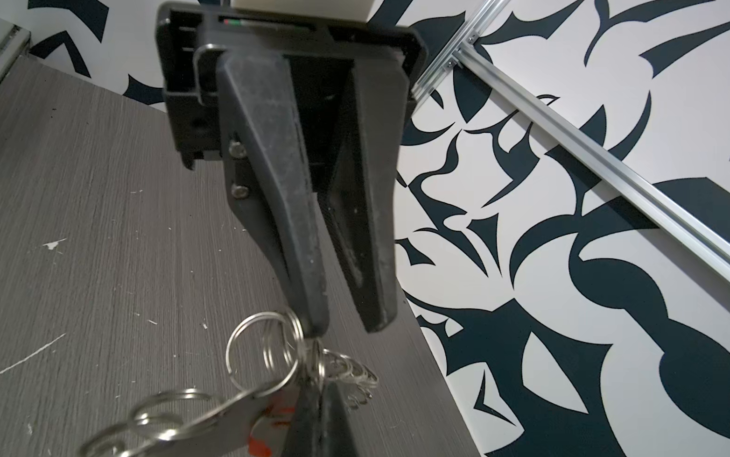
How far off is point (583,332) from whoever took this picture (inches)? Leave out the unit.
21.3
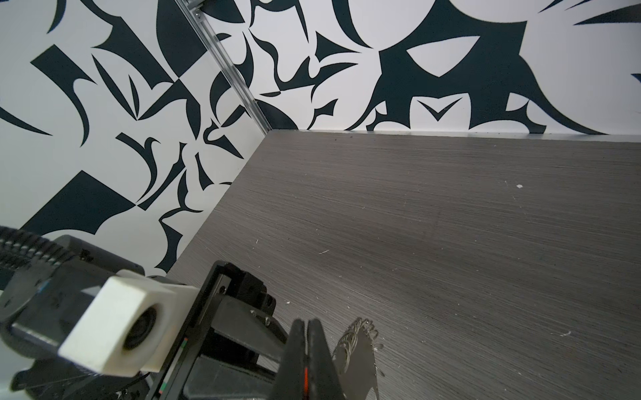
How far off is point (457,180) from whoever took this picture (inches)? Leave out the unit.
16.9
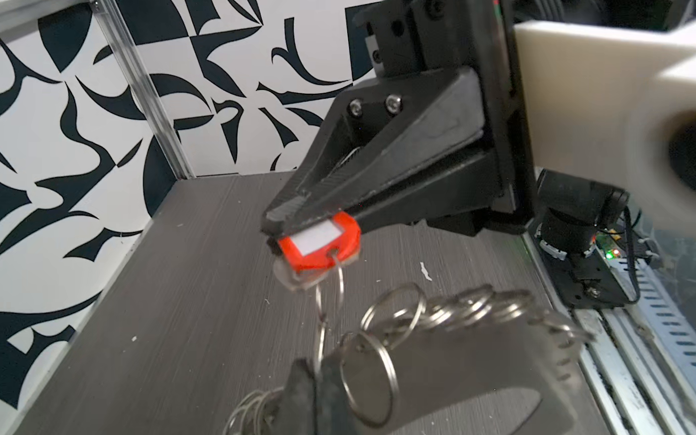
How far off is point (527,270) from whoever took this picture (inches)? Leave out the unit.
20.4
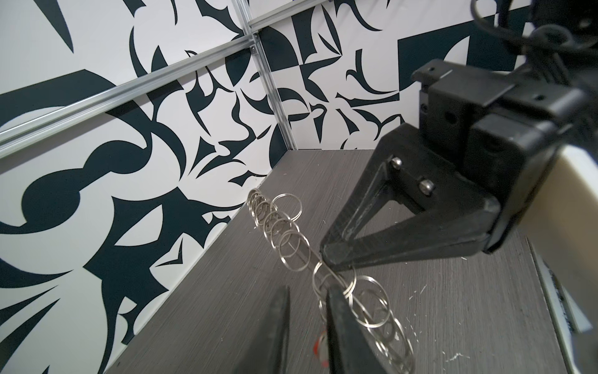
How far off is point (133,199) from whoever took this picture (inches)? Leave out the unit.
19.2
